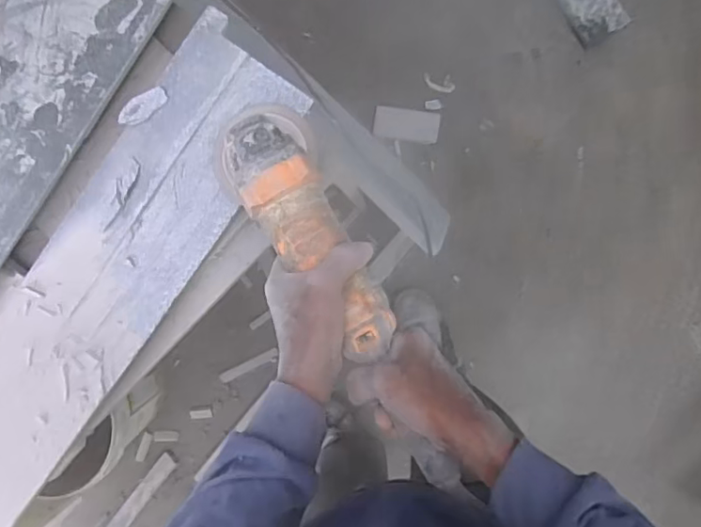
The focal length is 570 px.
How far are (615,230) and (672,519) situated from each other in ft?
2.03

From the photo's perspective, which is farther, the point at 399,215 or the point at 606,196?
the point at 606,196

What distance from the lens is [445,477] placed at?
18.95 inches

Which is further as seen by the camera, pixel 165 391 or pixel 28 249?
pixel 165 391

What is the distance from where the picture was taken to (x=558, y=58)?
4.262 ft

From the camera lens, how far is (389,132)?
132.1 cm

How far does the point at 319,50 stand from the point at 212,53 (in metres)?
0.85

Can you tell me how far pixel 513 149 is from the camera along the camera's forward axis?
1329 millimetres

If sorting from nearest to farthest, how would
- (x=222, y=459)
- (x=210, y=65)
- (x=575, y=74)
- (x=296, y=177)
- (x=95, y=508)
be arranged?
(x=222, y=459), (x=296, y=177), (x=210, y=65), (x=575, y=74), (x=95, y=508)

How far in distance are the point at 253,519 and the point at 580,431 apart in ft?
3.65

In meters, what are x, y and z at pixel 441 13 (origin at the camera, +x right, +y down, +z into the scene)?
(0.214, -0.594, 1.339)

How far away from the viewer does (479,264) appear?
4.429 feet

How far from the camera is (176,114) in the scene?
0.59 meters

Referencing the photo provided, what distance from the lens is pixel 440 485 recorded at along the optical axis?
19.26 inches

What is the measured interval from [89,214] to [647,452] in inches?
49.53

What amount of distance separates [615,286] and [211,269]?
101.3 centimetres

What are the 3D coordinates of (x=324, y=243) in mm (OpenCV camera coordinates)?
(-23, -18, 488)

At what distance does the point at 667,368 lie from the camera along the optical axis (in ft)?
4.33

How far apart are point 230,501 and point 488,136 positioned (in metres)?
1.11

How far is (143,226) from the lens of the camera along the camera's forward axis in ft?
1.96

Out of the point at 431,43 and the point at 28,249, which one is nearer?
the point at 28,249

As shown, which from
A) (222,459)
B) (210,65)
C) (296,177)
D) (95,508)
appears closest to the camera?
(222,459)

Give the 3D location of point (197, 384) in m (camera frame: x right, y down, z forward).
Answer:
(-0.379, 0.296, 1.395)
